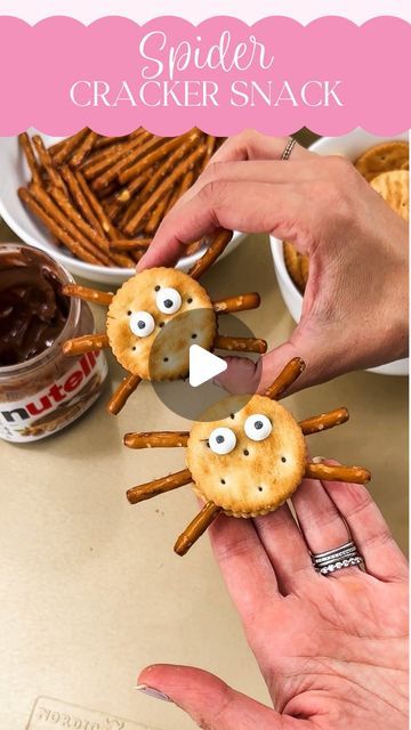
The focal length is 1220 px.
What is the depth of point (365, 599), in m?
0.501
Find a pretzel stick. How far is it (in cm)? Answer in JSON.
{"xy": [162, 185], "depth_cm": 60.3}
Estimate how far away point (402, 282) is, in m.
0.515
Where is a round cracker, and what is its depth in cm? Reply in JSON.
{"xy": [251, 467], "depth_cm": 48.2}
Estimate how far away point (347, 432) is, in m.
0.601
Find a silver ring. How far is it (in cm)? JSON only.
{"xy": [337, 558], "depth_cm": 51.6}
